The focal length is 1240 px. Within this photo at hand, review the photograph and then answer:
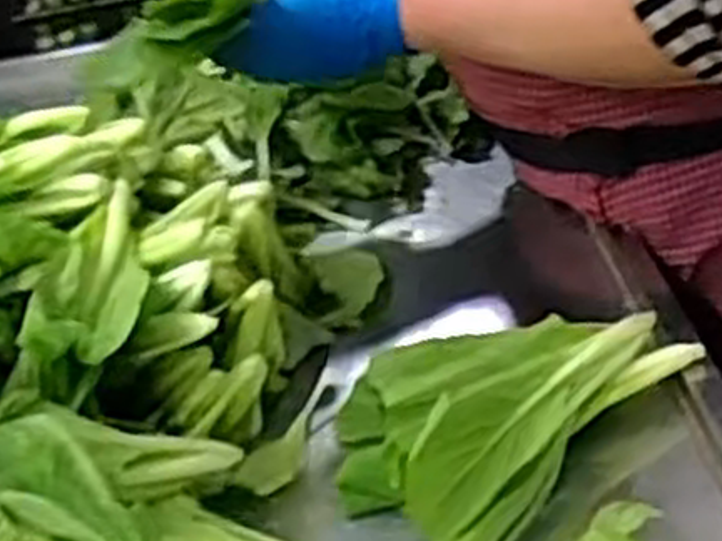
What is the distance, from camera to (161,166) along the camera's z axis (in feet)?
2.697

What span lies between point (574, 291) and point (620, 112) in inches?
5.52

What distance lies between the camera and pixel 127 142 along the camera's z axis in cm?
80.3

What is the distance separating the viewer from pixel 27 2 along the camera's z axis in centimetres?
146.7

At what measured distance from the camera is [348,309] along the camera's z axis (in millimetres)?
863

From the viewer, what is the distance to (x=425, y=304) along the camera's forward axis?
87.0cm

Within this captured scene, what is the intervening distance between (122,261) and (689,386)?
12.93 inches

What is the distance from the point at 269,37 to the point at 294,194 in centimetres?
24.9

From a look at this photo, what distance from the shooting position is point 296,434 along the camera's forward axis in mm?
764

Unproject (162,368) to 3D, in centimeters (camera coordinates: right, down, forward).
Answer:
(-10.7, 5.3, 74.7)

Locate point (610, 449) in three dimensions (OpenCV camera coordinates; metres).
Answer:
(0.145, 0.104, 0.718)

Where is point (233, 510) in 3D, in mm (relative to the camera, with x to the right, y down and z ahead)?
(-65, 129, 726)

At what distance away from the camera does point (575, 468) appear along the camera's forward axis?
71.1cm

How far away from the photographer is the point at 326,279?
35.62 inches

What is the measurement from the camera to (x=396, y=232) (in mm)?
944
